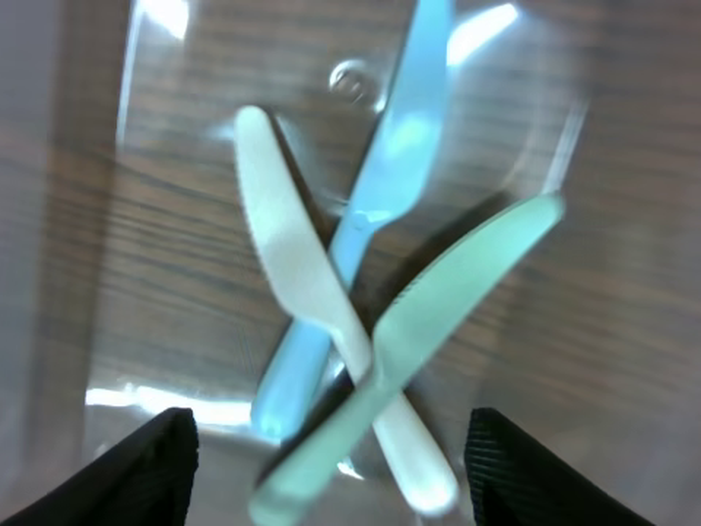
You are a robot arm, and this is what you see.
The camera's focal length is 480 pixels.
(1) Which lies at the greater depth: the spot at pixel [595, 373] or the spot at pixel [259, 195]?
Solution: spot at pixel [595, 373]
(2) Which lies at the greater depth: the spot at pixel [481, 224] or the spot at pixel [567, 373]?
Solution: spot at pixel [567, 373]
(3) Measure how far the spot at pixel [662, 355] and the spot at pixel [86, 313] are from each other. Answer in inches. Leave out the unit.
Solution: 9.2
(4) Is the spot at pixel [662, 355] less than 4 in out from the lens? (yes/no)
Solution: no
